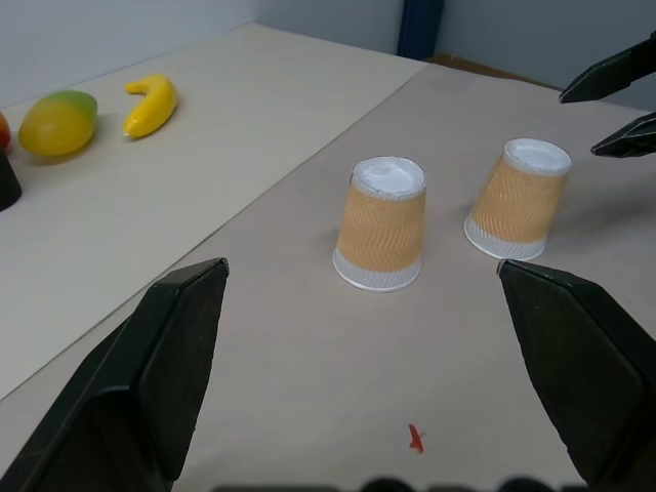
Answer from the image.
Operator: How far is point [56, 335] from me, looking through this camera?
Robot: 276mm
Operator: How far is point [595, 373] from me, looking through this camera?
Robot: 68mm
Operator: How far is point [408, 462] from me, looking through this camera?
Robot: 218mm
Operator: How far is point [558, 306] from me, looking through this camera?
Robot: 79mm
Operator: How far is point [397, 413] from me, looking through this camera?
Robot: 239mm
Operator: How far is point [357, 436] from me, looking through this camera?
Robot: 229mm
